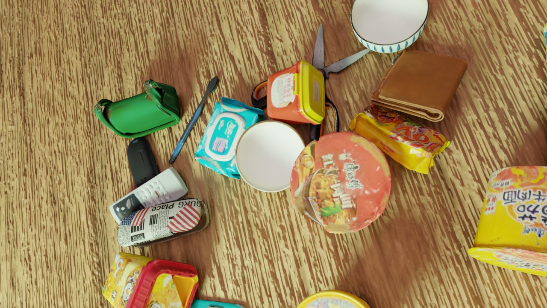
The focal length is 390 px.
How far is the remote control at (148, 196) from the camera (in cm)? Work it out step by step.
Opposite edges: (113, 218), (182, 178)
Physical span parallel to the image plane ≈ 14.6 cm
Apparent span = sqrt((182 - 113)^2 + (218 - 178)^2) = 80 px
Depth = focal length * physical span / apparent span = 390 * 14.6 / 80 = 71.2 cm
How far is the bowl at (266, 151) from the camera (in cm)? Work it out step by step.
Opposite edges: (270, 120), (270, 192)
Physical span parallel to the image plane ≈ 11.7 cm
Apparent span = 192 - 120 = 72 px
Depth = focal length * physical span / apparent span = 390 * 11.7 / 72 = 63.4 cm
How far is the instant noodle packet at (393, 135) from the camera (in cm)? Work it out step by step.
Opposite edges: (355, 116), (432, 165)
Physical span parallel to the image plane ≈ 13.4 cm
Apparent span = sqrt((432 - 355)^2 + (165 - 116)^2) = 91 px
Depth = focal length * physical span / apparent span = 390 * 13.4 / 91 = 57.4 cm
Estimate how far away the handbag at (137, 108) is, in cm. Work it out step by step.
Opposite edges: (98, 118), (176, 91)
Physical span parallel to the image plane ≈ 15.4 cm
Apparent span = sqrt((176 - 98)^2 + (118 - 91)^2) = 83 px
Depth = focal length * physical span / apparent span = 390 * 15.4 / 83 = 72.4 cm
